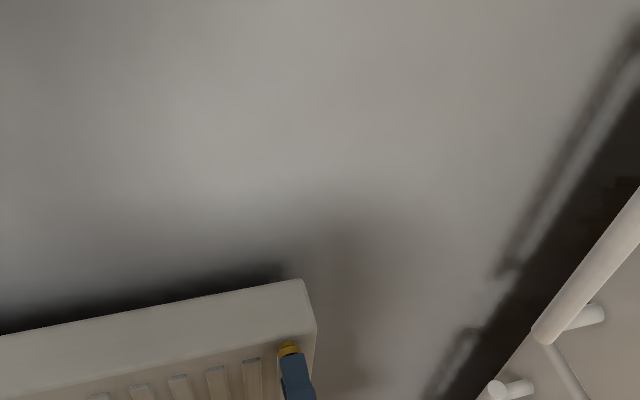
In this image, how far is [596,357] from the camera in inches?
19.11

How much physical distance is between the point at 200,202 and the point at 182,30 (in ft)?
0.525

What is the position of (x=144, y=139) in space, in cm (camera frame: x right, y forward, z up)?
(-12.7, 37.4, 4.4)

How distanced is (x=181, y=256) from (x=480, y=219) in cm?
32.6

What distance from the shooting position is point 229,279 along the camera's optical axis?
0.534m

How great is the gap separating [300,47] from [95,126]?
151mm

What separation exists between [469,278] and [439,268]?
0.068m

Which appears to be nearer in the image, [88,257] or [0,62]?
[0,62]

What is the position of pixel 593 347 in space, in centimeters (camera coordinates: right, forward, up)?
(25.9, 48.7, -14.0)

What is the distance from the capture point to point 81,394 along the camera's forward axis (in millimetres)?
443

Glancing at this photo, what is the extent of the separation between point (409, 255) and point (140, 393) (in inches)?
12.42

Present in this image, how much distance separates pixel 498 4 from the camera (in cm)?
36.9

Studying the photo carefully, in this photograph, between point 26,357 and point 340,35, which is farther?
point 26,357

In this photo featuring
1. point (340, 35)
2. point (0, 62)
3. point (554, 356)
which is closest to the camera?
point (0, 62)

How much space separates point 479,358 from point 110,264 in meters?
0.701

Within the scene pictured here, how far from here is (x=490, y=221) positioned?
1.926 ft

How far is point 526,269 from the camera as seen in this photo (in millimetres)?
706

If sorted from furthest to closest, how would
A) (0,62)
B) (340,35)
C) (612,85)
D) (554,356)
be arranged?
(554,356) → (612,85) → (340,35) → (0,62)

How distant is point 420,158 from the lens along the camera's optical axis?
0.472 metres

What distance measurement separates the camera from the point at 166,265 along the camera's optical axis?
0.489 metres

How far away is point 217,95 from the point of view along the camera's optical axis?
363 mm

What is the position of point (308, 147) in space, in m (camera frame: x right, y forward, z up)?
(-0.009, 0.424, 0.043)
